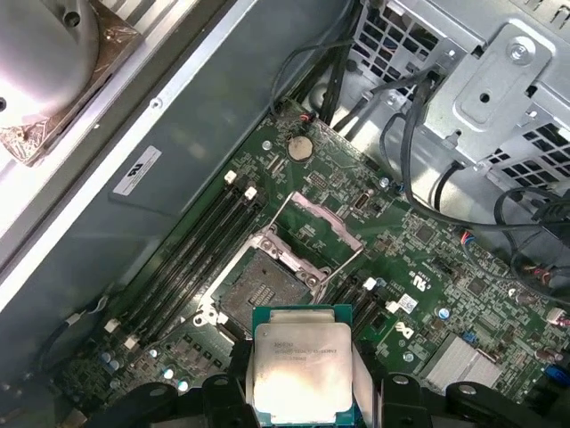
[request] Between point column 293, row 180 and the cpu cover at column 313, row 221, what's the distance in cm?
[reply] About 3.8 cm.
[request] Which one is less deep in the scene, point column 48, row 325 or point column 42, row 102?
[reply] Point column 48, row 325, it seems.
[request] Estimate the camera's range to point column 419, row 176. [cm]
[reply] Somewhere near 30.4 cm.
[request] How far from point column 357, row 375 is point column 264, row 144 in cm?
[reply] The distance is about 20.1 cm.
[request] Determine whether the cpu cover at column 313, row 221 is positioned at a distance of less than 45 cm from the camera. (Y/N)
[reply] Y
[request] How far is point column 264, row 144 from where the picture was taken in cm?
[reply] 29.3 cm, roughly.
